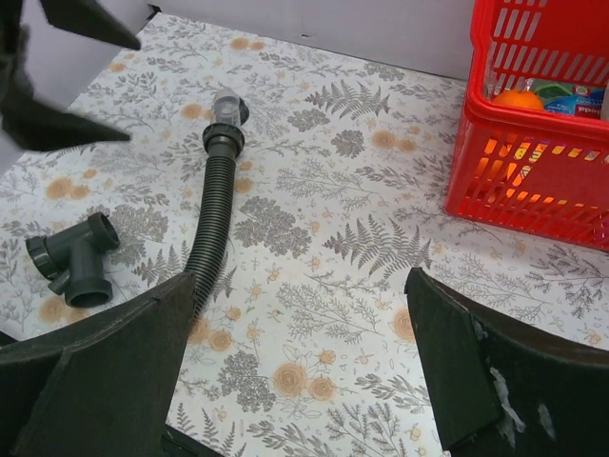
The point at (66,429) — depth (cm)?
7.0
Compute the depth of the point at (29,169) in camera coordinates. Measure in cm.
65.8
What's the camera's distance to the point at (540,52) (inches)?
22.2
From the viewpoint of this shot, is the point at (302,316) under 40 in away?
yes
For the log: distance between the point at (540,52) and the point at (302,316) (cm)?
53.4
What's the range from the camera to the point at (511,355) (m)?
0.074
